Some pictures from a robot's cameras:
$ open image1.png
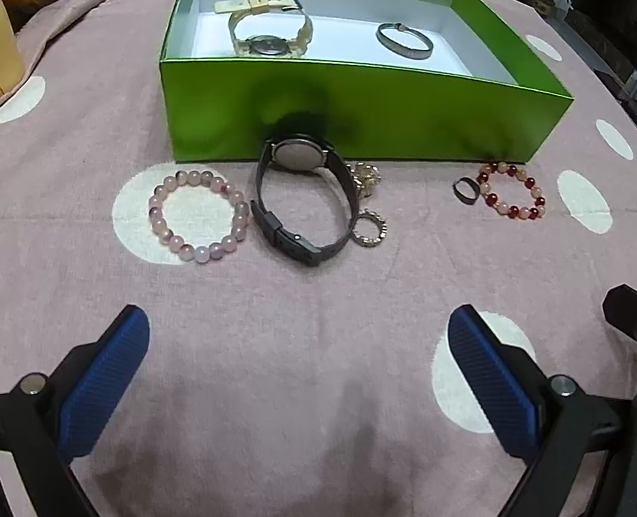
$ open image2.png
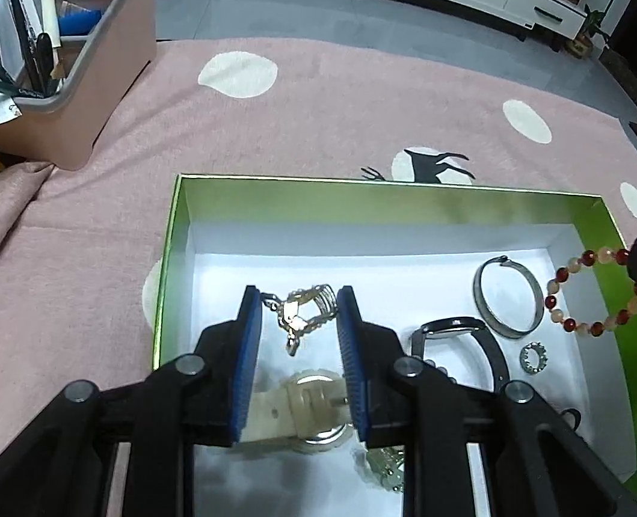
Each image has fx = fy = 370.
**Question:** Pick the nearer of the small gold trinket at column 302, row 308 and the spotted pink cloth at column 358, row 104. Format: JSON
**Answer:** {"answer": "small gold trinket"}

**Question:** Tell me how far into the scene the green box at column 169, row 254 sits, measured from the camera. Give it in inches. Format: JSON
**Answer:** {"answer_in": 5.3}

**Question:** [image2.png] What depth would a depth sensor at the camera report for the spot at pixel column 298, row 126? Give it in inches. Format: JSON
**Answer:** {"answer_in": 11.0}

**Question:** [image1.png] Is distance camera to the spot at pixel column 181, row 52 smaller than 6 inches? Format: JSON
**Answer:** {"answer": false}

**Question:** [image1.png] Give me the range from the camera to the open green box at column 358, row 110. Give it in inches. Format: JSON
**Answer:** {"answer_in": 7.6}

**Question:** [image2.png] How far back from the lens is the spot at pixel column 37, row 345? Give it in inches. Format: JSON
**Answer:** {"answer_in": 6.4}

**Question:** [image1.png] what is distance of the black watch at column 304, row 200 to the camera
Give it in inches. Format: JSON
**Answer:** {"answer_in": 8.4}

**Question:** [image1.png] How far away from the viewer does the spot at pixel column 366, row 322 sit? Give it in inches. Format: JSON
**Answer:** {"answer_in": 7.3}

